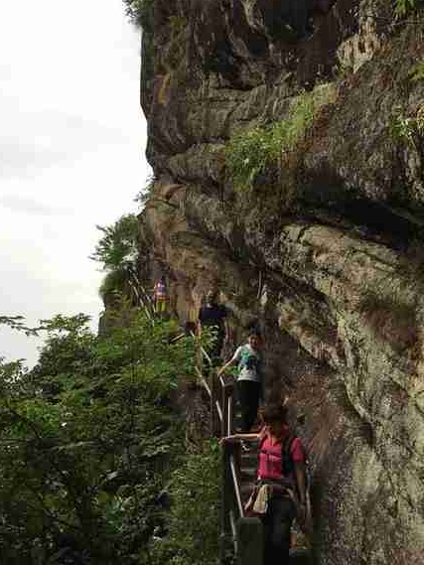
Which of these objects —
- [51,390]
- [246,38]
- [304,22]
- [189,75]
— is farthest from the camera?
[189,75]

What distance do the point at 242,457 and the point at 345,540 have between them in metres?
2.94

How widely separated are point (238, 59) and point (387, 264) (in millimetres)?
8558

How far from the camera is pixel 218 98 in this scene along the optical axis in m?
14.0

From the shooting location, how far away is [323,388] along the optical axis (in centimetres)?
676

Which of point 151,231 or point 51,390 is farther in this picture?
point 151,231

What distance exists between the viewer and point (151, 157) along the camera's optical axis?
22.9 metres

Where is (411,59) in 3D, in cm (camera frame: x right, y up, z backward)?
(170, 190, -465)

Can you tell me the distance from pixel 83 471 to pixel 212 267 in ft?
30.6

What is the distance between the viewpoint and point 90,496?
423cm

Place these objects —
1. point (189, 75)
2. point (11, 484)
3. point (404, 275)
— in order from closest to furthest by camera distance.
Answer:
point (11, 484), point (404, 275), point (189, 75)

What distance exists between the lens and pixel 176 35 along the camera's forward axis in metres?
18.7

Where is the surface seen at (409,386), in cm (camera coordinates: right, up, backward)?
(158, -83, -438)

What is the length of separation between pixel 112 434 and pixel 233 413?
3.49m

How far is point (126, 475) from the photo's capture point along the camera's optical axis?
5083 millimetres

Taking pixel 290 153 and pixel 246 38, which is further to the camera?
pixel 246 38

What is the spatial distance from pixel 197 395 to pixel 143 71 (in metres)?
16.3

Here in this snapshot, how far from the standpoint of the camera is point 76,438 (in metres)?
4.44

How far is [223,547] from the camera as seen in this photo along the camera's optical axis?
18.0 ft

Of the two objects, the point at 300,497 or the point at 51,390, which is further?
the point at 51,390

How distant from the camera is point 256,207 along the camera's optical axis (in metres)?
8.92

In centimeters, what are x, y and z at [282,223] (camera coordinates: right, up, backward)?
(104, 86, -810)

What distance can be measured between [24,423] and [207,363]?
6.44 metres
